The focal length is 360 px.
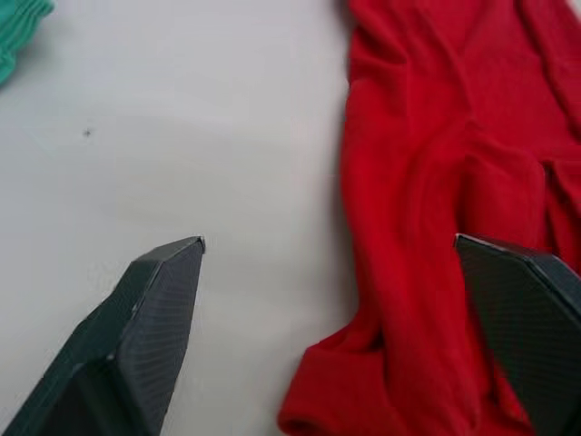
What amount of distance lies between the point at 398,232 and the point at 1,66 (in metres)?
0.181

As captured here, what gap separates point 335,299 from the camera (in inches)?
5.02

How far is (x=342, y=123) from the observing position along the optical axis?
0.596 feet

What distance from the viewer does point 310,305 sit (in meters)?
0.125

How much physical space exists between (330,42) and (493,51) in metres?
0.113

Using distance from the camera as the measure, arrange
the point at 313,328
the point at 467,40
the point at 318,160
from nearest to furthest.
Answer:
the point at 313,328 → the point at 318,160 → the point at 467,40

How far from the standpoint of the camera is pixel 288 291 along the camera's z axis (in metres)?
0.128

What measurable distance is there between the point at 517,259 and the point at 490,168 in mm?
106

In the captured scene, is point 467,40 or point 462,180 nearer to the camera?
point 462,180

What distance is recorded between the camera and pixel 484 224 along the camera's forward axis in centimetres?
14.6

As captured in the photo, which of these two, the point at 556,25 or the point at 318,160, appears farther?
the point at 556,25

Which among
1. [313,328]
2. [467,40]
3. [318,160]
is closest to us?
[313,328]

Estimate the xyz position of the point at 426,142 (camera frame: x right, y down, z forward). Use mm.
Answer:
(66, -37, 174)

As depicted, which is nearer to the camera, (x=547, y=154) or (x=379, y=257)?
(x=379, y=257)

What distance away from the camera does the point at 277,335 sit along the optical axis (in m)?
0.118

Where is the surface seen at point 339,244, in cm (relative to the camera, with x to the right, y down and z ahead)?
(2.0, 1.1, 14.3)

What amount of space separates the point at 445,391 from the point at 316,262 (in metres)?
0.059

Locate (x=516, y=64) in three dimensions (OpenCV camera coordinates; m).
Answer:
(0.152, -0.102, 0.237)

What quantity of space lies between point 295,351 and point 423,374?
39 mm

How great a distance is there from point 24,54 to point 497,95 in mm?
257

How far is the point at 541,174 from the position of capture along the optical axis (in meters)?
0.164

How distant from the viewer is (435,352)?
108 mm

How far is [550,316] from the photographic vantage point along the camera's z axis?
0.064 m
